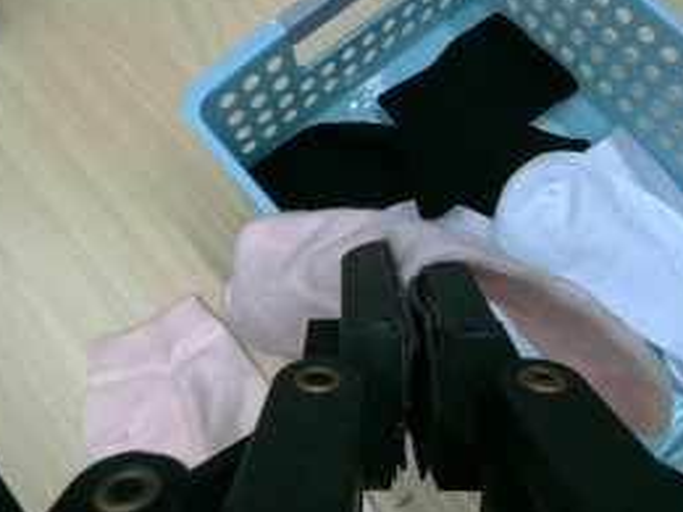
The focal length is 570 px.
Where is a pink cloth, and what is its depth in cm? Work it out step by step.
Pixel: (177, 387)
Opposite edges: (83, 434), (246, 355)
Span in the image = √((246 − 83)² + (434 − 355)²) = 181 px
Actual span ≈ 9.7 cm
Distance from the camera = focal length × actual span ÷ span in the image = 570 × 9.7 ÷ 181 = 30.5 cm
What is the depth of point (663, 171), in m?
0.33
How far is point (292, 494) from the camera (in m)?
0.05
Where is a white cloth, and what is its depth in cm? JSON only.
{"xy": [597, 221], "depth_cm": 29.4}
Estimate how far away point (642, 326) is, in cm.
29.1
